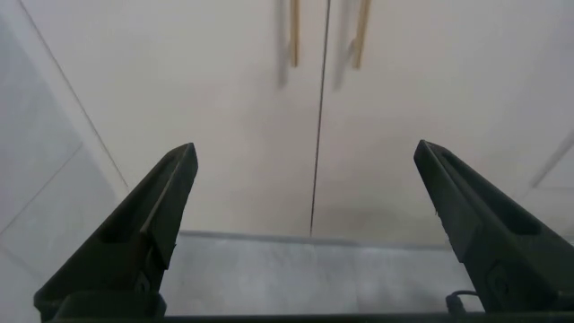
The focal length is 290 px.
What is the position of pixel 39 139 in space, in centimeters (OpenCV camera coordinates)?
(-40.4, -4.5, 47.3)

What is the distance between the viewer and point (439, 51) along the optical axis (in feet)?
1.300

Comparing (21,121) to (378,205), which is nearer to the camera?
(21,121)

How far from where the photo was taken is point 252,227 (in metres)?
0.728

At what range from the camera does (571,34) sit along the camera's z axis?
370mm

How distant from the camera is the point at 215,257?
0.842 meters

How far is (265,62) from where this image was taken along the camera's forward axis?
0.424m

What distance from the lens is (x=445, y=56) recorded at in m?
0.401

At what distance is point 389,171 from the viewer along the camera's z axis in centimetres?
56.5

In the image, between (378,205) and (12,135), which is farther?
(378,205)

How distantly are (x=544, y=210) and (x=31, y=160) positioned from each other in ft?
3.219

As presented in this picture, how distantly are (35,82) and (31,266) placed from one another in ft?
0.970

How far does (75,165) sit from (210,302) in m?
0.452

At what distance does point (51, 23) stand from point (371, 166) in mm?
551

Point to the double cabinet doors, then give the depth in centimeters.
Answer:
(314,108), 47.5 centimeters

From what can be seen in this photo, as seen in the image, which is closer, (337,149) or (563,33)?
(563,33)

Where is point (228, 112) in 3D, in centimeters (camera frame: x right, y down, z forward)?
(-9.8, -9.1, 49.1)

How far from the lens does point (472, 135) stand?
1.610ft
